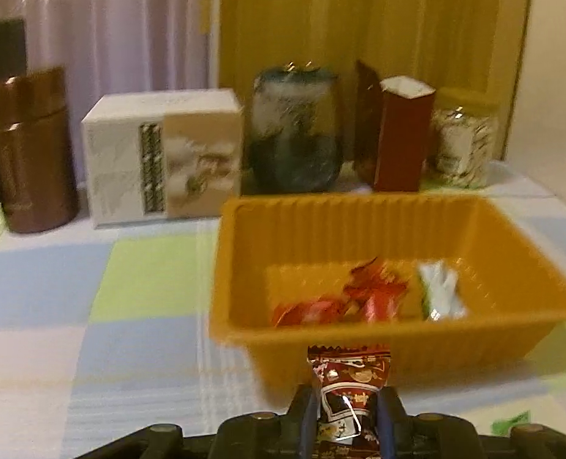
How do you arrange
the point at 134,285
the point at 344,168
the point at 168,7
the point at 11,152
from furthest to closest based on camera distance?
the point at 168,7, the point at 344,168, the point at 11,152, the point at 134,285

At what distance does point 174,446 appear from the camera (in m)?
0.086

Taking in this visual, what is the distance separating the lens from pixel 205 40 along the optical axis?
1.315 metres

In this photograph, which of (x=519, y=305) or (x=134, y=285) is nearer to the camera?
(x=519, y=305)

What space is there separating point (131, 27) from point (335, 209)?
1174mm

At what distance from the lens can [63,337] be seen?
0.348 metres

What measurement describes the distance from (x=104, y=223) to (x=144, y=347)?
0.230m

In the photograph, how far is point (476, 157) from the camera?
614 millimetres

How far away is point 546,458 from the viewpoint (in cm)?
6.9

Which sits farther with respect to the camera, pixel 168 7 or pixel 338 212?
pixel 168 7

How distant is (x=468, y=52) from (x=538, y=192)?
25.5 centimetres

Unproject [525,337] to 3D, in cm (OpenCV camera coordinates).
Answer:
(17.5, 7.6, 29.2)

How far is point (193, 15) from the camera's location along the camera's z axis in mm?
1277

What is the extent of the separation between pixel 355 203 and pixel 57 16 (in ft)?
4.249

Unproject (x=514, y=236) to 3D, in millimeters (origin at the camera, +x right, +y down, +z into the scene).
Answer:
(208, 3, 376)

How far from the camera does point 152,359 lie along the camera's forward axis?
1.087 feet

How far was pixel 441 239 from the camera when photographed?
0.451 meters
